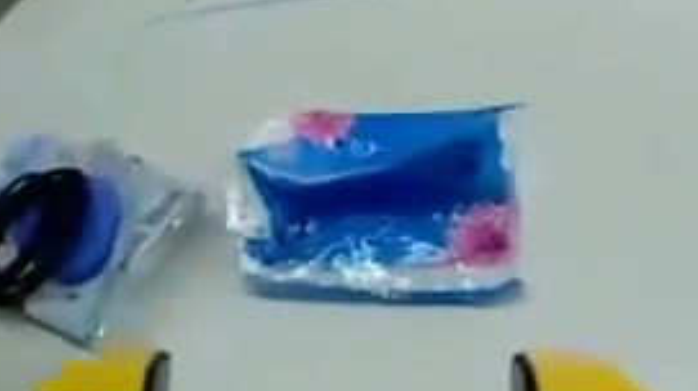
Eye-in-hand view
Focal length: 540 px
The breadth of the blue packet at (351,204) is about 13.5 cm.
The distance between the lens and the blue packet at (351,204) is 24.9 cm.
